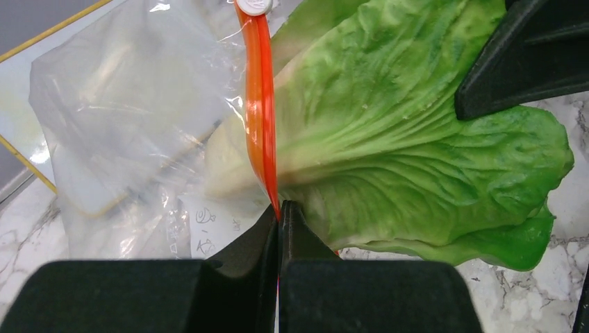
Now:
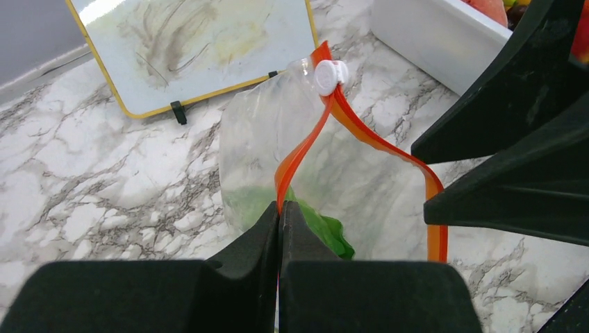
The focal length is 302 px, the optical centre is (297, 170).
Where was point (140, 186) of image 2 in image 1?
hidden
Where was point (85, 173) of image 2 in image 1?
hidden
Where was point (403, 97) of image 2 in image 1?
hidden
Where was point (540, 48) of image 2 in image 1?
moved
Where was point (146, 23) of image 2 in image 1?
[74, 118]
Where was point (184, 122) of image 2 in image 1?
[145, 203]
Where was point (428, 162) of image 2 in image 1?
moved
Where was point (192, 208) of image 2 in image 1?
hidden
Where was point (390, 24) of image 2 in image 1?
hidden
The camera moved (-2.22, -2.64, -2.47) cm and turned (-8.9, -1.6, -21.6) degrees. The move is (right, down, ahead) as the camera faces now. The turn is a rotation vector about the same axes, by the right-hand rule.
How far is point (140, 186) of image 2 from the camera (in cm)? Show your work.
Same point in image 1: hidden, so can't triangulate
Depth by eye ≈ 41.9 cm
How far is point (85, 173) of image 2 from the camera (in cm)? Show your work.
Same point in image 1: hidden, so can't triangulate
Depth by eye ≈ 42.6 cm
